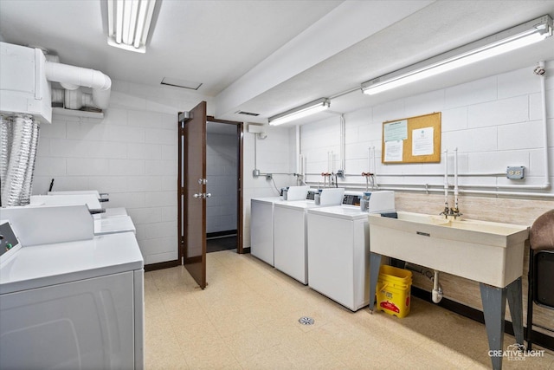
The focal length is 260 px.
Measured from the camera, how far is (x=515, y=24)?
5.24 ft

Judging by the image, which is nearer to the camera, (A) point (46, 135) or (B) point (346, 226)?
(B) point (346, 226)

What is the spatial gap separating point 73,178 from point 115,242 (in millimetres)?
2176

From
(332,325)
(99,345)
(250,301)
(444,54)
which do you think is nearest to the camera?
(99,345)

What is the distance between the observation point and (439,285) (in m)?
2.57

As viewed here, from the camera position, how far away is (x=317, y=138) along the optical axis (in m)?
4.14

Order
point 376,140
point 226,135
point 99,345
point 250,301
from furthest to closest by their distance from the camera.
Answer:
point 226,135
point 376,140
point 250,301
point 99,345

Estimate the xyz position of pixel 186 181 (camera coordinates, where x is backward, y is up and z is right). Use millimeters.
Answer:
(-3641, 48, -1263)

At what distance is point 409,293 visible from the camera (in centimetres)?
251

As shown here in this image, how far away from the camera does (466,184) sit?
2453 mm

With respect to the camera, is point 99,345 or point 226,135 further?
point 226,135

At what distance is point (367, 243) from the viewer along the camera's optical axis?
8.43ft

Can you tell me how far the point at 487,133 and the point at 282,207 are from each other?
7.37 feet

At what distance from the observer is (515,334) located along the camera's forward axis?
2004 mm

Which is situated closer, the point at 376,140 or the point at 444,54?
the point at 444,54

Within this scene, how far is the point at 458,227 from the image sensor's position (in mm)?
2121

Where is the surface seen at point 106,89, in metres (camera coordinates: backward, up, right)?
(-2.60, 0.95, -1.70)

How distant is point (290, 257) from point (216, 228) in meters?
2.90

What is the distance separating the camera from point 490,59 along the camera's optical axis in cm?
200

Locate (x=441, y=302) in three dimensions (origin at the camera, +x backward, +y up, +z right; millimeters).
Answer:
(-2586, -1168, 1636)

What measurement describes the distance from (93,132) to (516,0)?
3.99m

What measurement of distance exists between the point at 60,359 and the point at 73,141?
9.33 ft

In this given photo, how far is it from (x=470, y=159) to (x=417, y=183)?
1.75 ft
